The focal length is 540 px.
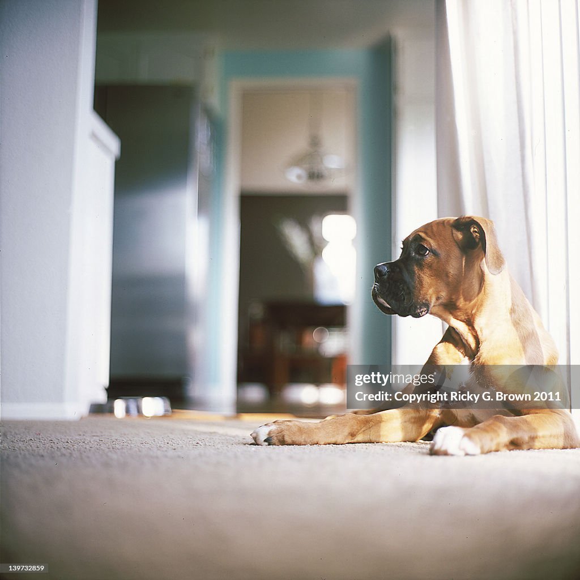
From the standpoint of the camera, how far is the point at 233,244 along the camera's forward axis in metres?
3.34

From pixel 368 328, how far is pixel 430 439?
0.31 m

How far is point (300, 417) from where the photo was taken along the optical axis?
1536 millimetres

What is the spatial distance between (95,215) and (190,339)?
50.2 inches

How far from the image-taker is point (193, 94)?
2617 millimetres

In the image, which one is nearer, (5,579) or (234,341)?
(5,579)

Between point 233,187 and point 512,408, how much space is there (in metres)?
2.76

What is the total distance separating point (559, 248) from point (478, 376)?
0.92 ft

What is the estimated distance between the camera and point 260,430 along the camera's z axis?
0.82 meters

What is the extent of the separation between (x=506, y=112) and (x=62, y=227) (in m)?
0.95

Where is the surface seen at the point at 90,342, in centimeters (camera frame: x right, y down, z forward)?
(-49, 13, 133)

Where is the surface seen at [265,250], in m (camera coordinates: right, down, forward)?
(-0.30, -0.48, 6.51)

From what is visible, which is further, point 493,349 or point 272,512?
point 493,349

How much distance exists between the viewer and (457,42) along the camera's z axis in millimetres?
1007

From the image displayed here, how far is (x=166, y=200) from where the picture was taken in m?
2.44

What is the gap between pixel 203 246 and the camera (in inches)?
114

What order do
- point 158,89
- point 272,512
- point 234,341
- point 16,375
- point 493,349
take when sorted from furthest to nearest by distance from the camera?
1. point 234,341
2. point 158,89
3. point 16,375
4. point 493,349
5. point 272,512

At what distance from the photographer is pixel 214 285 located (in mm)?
3223

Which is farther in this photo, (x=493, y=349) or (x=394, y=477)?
(x=493, y=349)

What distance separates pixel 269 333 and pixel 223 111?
2.51 metres

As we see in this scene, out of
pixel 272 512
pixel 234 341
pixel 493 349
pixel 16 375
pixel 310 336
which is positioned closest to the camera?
pixel 272 512

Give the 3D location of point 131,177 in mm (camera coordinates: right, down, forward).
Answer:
(-655, -463, 2234)

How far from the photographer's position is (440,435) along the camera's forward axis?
0.72 metres
